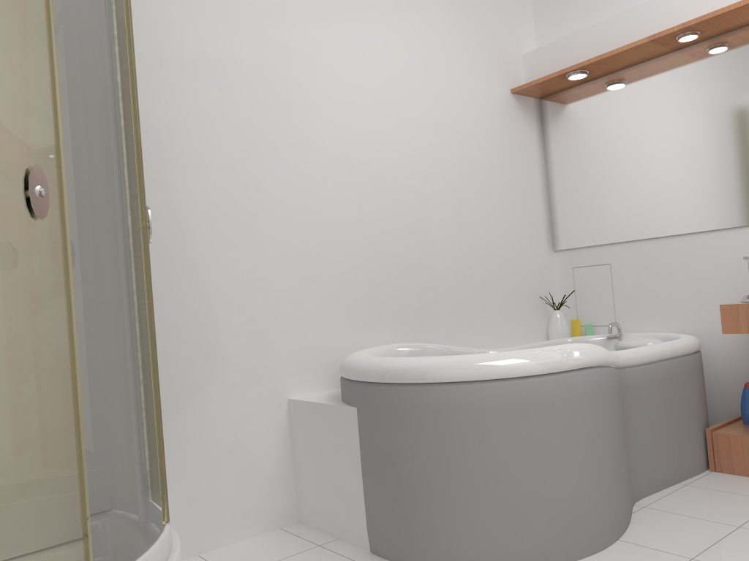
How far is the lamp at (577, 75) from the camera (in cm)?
335.6
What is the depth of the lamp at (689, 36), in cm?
294.1
